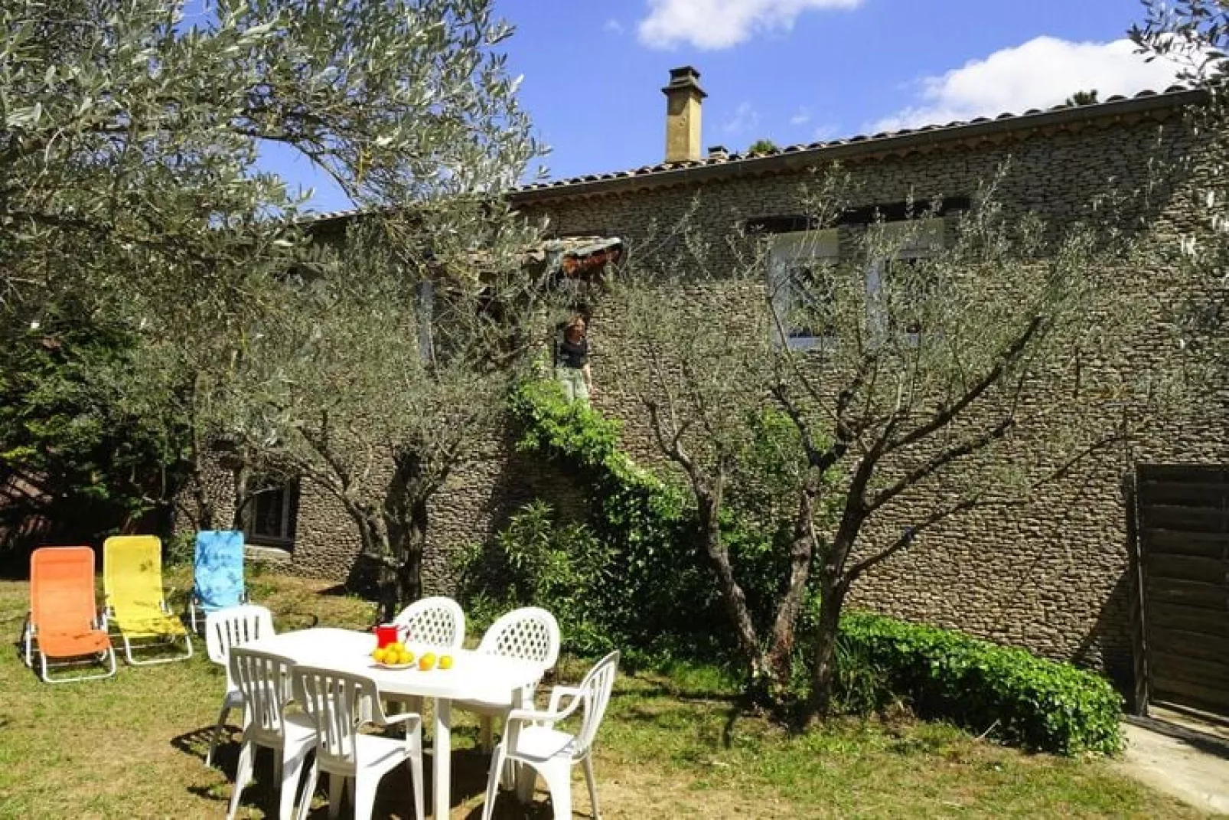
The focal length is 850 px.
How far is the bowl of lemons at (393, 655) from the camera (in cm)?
546.5
